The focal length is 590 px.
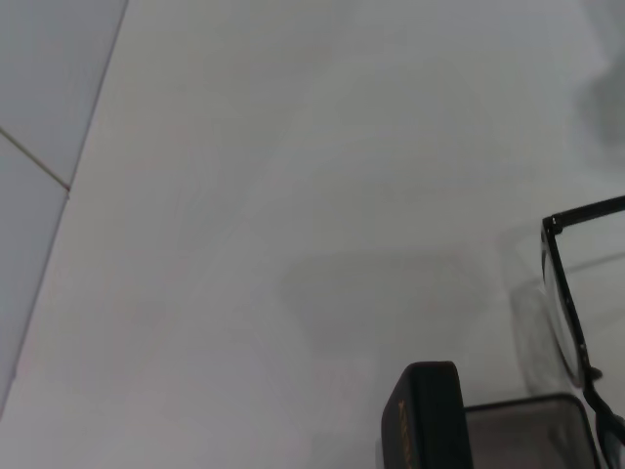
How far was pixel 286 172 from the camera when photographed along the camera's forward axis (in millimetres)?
423

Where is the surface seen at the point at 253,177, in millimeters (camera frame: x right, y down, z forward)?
(-38, -43, 431)

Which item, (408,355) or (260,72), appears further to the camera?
(260,72)

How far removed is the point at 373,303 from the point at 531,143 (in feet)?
0.475

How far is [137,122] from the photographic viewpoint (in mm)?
497

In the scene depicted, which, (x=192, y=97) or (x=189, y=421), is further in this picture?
(x=192, y=97)

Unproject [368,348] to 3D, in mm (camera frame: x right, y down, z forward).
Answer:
(37, 65, 348)

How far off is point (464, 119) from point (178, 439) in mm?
274

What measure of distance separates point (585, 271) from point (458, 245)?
0.232 feet

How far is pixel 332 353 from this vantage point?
352 mm

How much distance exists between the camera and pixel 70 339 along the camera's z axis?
0.413 m

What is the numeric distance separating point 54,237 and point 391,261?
0.264 meters

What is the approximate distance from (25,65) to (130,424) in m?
0.275

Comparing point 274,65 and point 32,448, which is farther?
point 274,65

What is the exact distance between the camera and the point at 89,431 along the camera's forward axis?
0.374 meters

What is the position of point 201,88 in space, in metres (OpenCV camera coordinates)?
(-0.086, -0.123, 0.493)

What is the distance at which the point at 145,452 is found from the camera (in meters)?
0.357

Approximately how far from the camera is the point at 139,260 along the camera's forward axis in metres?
0.428

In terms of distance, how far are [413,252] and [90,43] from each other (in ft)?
1.154

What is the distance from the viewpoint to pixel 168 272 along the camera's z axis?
1.359 ft

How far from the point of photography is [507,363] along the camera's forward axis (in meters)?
0.327
